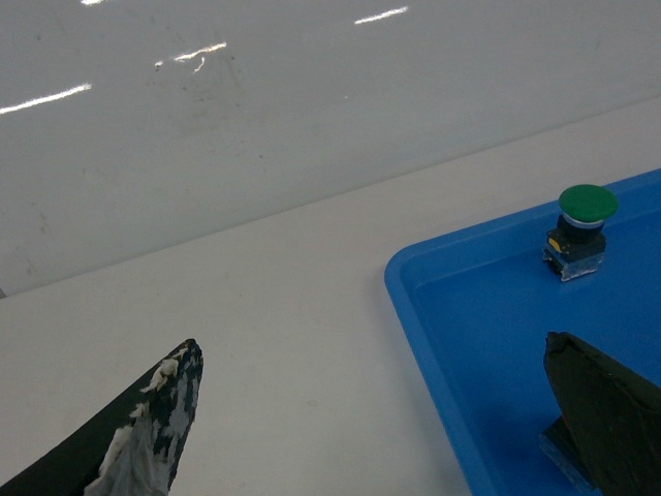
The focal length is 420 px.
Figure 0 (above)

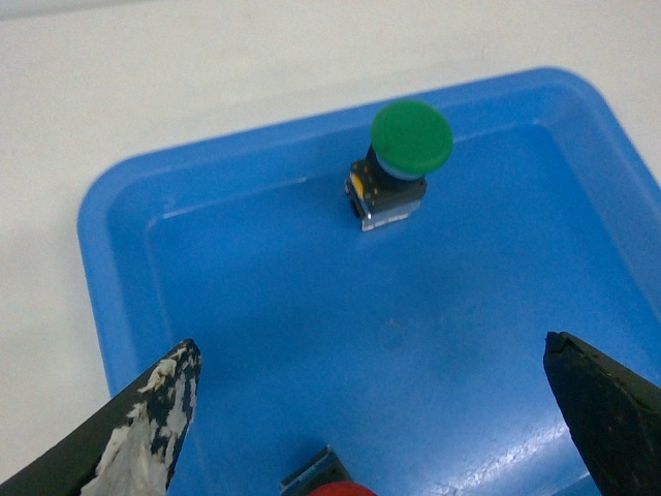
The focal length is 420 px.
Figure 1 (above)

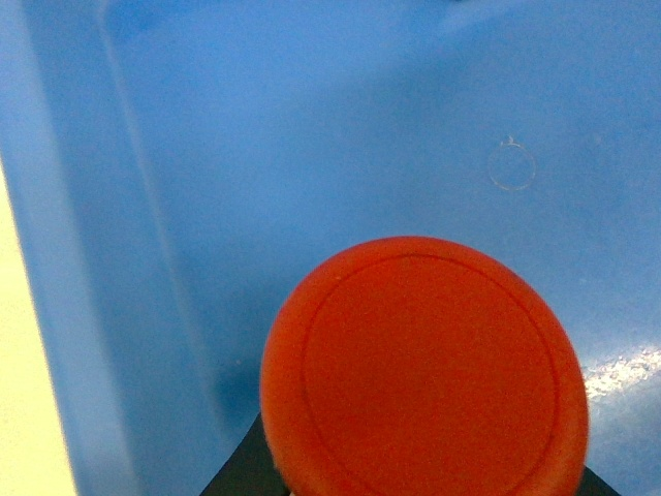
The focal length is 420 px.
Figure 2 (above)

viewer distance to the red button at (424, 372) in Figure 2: 0.059 m.
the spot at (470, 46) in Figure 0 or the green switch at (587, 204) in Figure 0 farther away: The spot at (470, 46) in Figure 0.
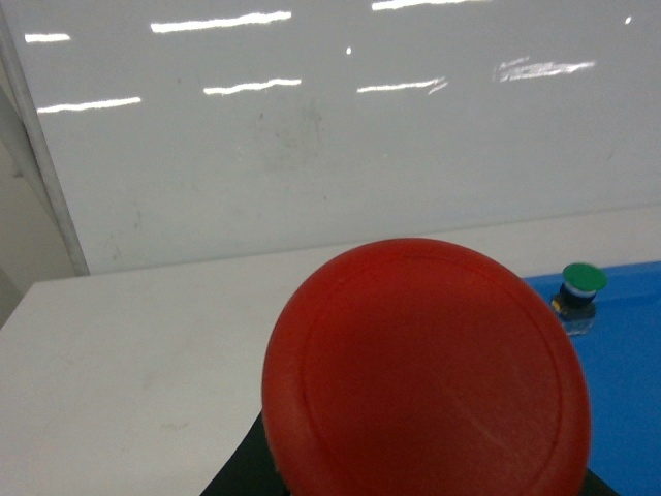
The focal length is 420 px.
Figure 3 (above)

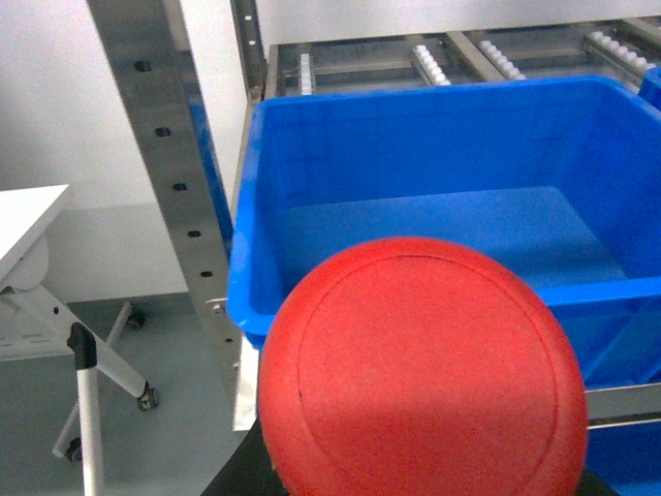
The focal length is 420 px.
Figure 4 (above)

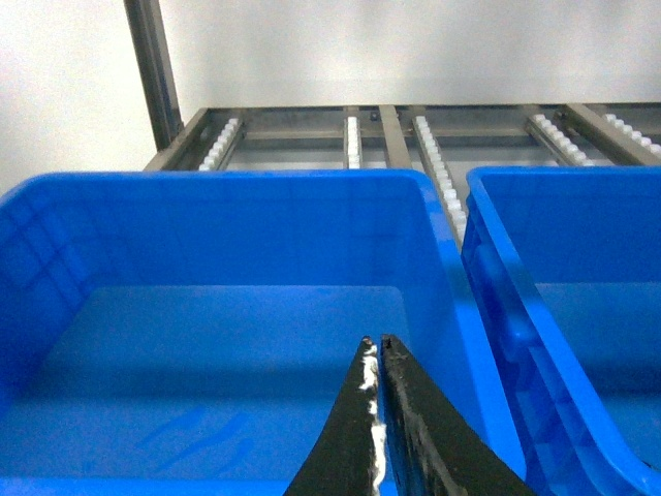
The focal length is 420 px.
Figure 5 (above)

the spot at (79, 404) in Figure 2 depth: 0.091 m.
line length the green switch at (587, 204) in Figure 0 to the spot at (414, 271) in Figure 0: 0.142 m.
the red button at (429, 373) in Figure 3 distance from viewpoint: 0.067 m.
